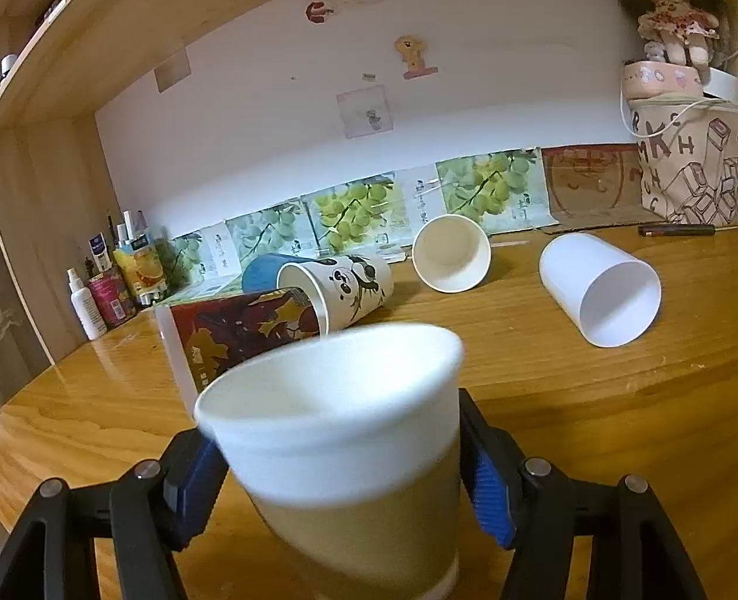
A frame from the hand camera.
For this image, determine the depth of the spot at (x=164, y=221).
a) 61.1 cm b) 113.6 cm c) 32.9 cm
a

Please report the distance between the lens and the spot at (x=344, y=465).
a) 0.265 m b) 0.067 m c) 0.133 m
b

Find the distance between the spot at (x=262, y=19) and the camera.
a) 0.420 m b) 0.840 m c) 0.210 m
a

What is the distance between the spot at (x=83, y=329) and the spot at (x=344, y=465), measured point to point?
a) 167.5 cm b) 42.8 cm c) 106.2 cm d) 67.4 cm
d

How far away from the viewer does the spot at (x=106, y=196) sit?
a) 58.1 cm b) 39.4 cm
a

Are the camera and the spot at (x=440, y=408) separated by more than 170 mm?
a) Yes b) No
b

